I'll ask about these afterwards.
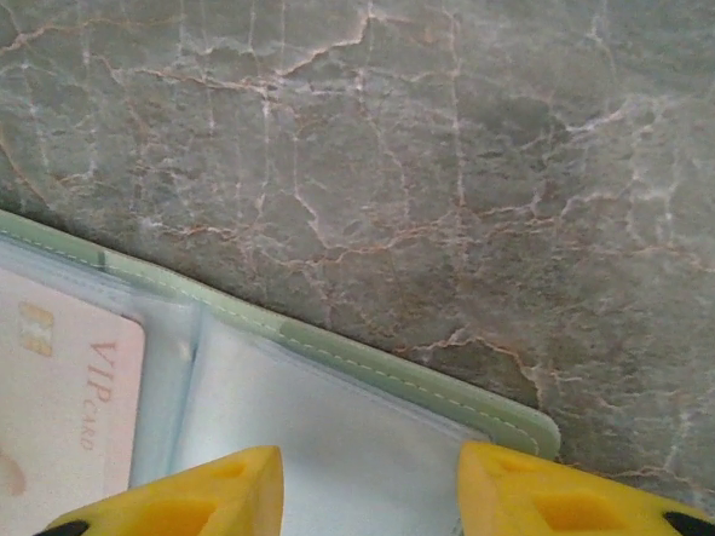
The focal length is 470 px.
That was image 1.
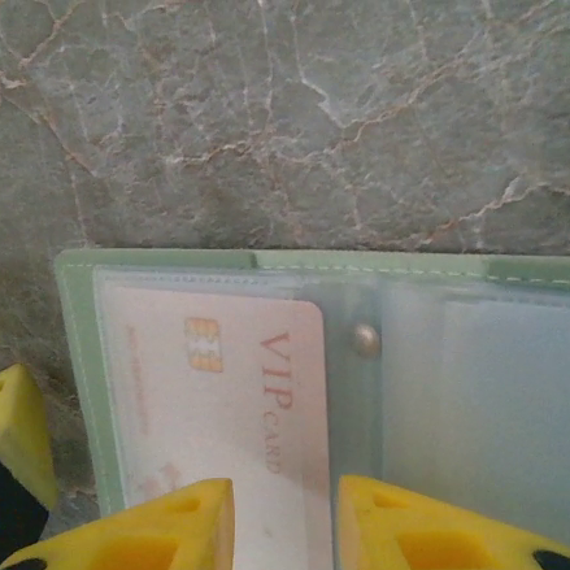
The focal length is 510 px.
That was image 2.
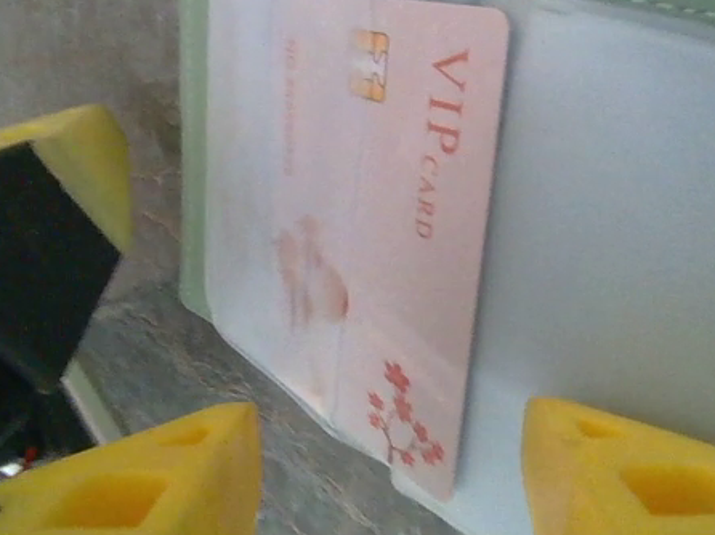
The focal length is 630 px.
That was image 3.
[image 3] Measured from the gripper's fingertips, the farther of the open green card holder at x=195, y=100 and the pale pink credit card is the open green card holder.
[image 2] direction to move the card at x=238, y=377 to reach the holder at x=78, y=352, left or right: left
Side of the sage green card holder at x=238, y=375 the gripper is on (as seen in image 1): right
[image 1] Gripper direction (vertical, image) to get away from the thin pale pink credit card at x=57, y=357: down.
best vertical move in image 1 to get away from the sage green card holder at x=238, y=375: down
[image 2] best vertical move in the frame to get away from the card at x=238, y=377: down
